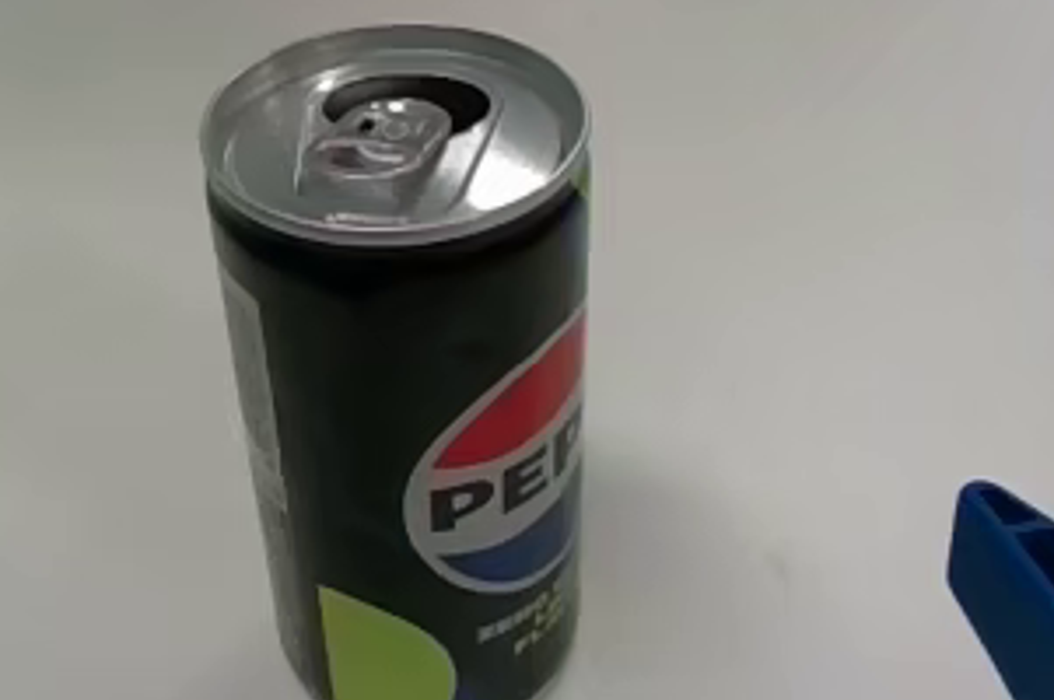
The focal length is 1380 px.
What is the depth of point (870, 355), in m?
0.29
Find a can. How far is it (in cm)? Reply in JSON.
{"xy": [404, 383], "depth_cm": 17.3}
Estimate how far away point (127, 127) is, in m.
0.38
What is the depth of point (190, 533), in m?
0.26
